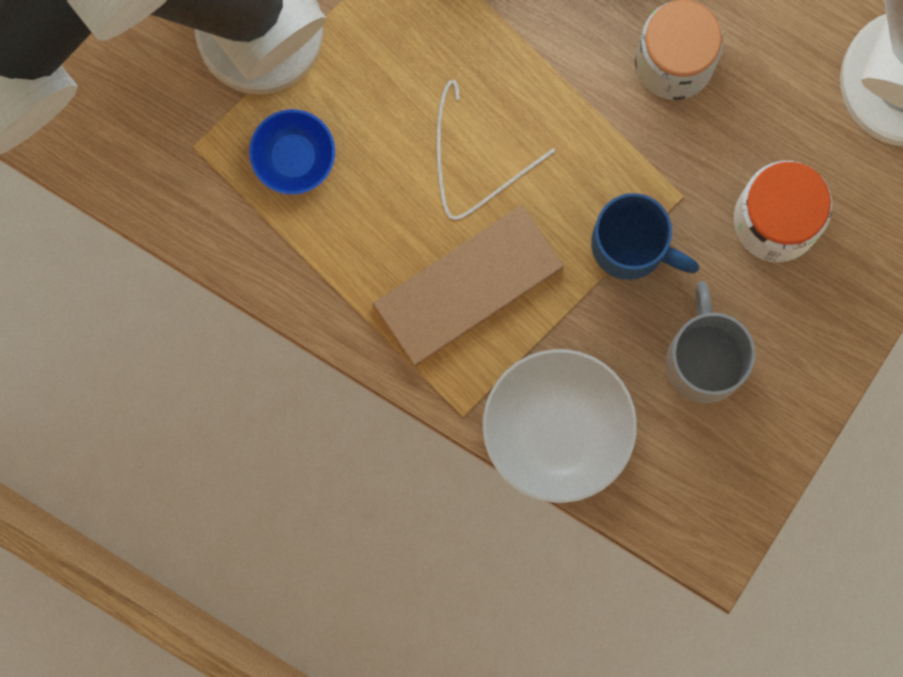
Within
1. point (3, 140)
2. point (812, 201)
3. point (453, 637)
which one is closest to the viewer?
point (3, 140)

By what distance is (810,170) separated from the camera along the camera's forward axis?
3.323m

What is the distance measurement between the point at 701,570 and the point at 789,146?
43.5 cm

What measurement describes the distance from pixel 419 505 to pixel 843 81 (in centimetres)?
107.3

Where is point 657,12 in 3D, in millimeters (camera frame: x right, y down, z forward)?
(200, -316, 3330)

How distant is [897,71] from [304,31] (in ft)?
1.865

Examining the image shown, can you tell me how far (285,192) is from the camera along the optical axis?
3.411 m

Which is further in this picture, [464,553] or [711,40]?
[464,553]

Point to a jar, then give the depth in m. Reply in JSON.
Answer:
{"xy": [678, 49], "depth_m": 3.327}

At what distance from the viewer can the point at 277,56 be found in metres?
3.327

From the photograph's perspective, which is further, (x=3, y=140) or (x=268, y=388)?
(x=268, y=388)

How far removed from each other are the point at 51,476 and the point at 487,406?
106.3 centimetres

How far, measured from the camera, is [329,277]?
11.265 ft

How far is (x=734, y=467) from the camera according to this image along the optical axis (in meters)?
3.420

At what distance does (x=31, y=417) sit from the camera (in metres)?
4.305

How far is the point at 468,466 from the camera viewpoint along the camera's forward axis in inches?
169.37

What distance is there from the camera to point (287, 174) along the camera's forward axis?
3.440m

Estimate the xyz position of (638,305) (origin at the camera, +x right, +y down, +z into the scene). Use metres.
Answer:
(0.187, -0.033, 3.436)
